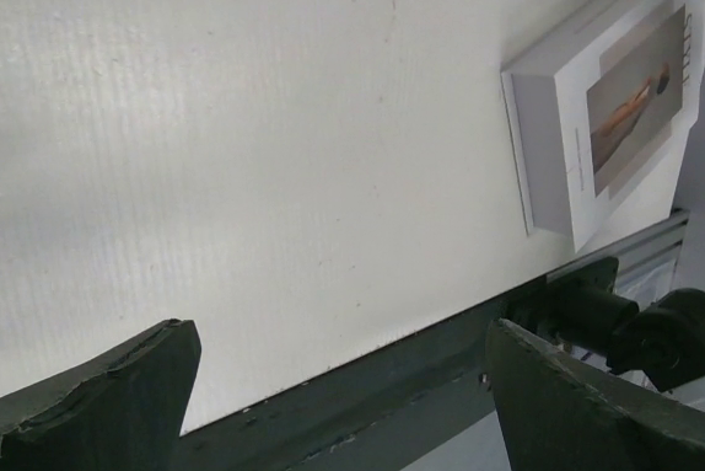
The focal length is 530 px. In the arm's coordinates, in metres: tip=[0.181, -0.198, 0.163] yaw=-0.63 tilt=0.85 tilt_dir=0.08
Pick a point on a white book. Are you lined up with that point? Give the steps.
White book: pixel (602, 83)
Where the gripper would land if it went straight down: (145, 224)
Gap right in the image ≈ 0.326 m
Gap up in the image ≈ 0.059 m
Image right, in the arm's axes = (cos(yaw), sin(yaw)) = (cos(-0.63), sin(-0.63)) = (0.808, -0.589)
Image up, in the arm's axes = (-sin(yaw), cos(yaw)) = (0.589, 0.808)
Move = gap right × image right + gap up × image up = 0.326 × (0.808, -0.589) + 0.059 × (0.589, 0.808) = (0.298, -0.144) m
Goal = tip + move = (0.181, -0.198) + (0.298, -0.144) = (0.479, -0.342) m
Length of the move = √(0.298² + (-0.144)²) = 0.331 m
Lined up (within 0.02 m)? 0.331 ≥ 0.02, so no
